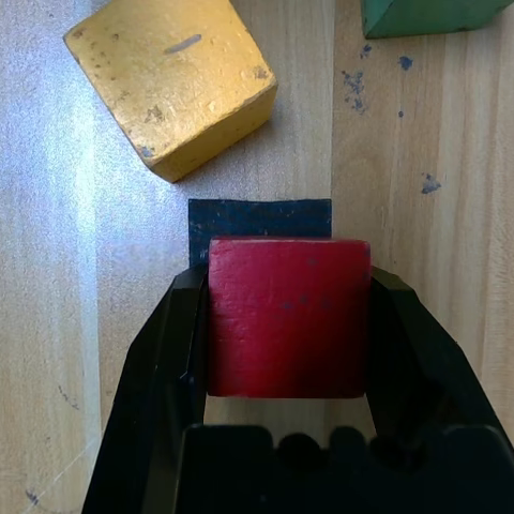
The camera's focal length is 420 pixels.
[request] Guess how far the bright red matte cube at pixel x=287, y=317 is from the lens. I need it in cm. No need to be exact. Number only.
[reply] 11
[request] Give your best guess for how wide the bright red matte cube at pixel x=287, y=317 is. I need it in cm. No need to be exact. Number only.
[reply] 4
